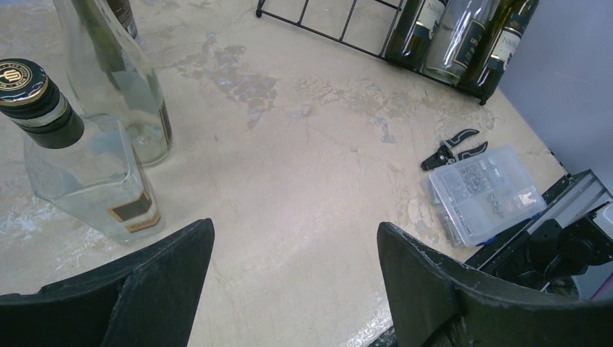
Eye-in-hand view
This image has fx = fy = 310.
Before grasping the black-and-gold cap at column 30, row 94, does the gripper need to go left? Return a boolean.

true

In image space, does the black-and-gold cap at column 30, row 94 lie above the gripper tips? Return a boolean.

True.

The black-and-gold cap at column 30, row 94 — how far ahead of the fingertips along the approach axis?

Approx. 57 mm.

